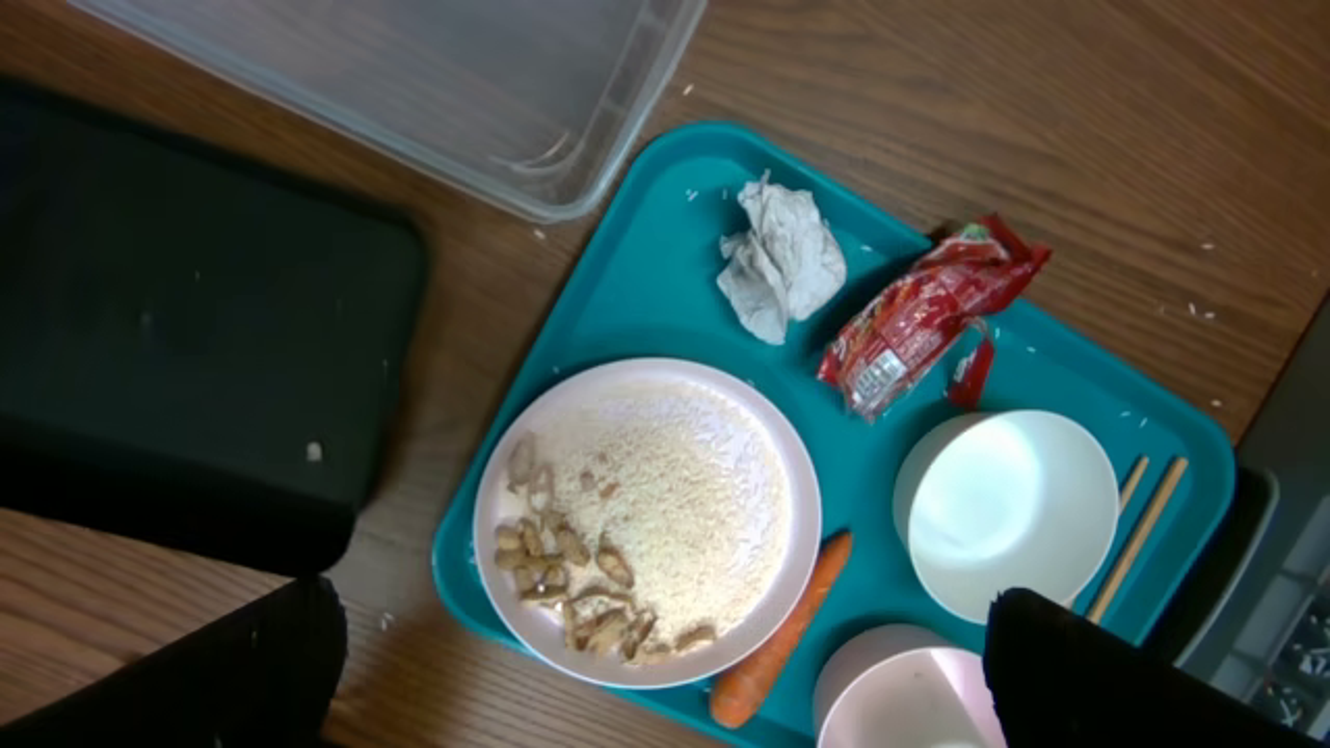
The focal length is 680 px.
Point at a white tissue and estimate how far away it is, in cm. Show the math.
Location: (782, 277)
Edge pixels: (728, 296), (819, 214)
Span in the image = sqrt((819 - 728)**2 + (296 - 214)**2) = 122 px
True span ~ 6.0 cm
Depth = focal length * true span / span in the image = 680 * 6.0 / 122 = 33.4 cm
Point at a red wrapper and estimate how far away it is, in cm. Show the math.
Location: (967, 279)
Edge pixels: (842, 389), (1015, 236)
Span in the image = sqrt((1015 - 842)**2 + (389 - 236)**2) = 231 px
True span ~ 11.6 cm
Depth = focal length * true span / span in the image = 680 * 11.6 / 231 = 34.1 cm
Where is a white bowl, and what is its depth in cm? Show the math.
Location: (528, 622)
Edge pixels: (474, 524), (819, 524)
Span in the image = 819 - 474 = 345 px
True span ~ 18.6 cm
Depth = focal length * true span / span in the image = 680 * 18.6 / 345 = 36.7 cm
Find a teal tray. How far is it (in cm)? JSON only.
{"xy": [639, 308], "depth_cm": 36.0}
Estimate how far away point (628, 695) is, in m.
0.384
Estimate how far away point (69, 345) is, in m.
0.330
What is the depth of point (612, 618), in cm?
37.4
